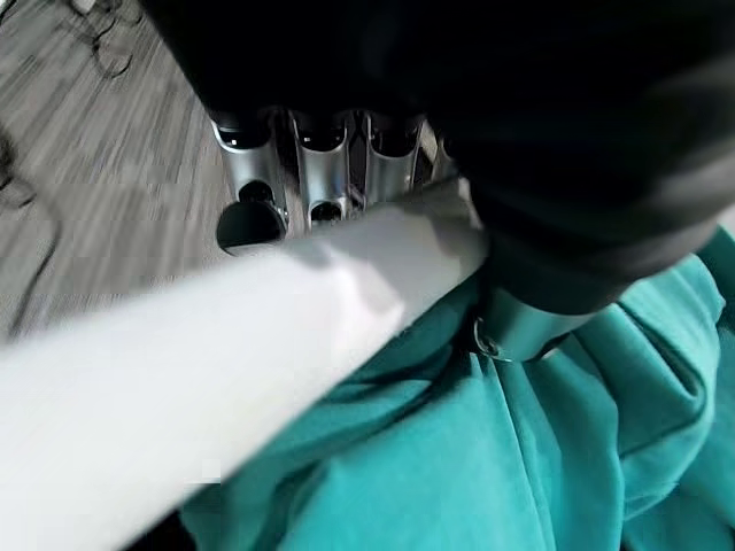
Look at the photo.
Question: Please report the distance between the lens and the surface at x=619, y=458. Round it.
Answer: 10 cm

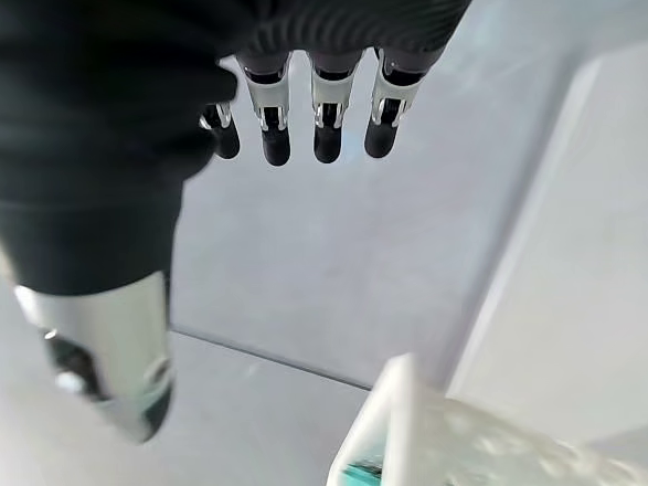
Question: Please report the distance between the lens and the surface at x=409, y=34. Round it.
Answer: 8 cm

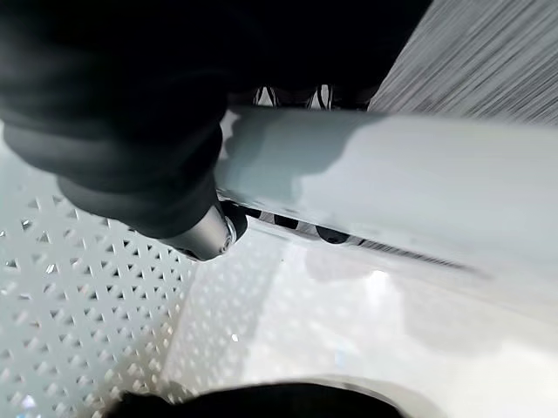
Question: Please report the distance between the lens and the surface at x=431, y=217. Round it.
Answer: 7 cm

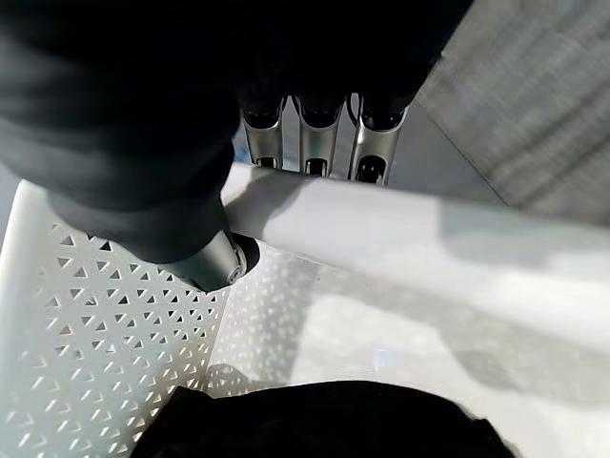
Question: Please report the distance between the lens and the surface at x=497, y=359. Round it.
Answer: 16 cm

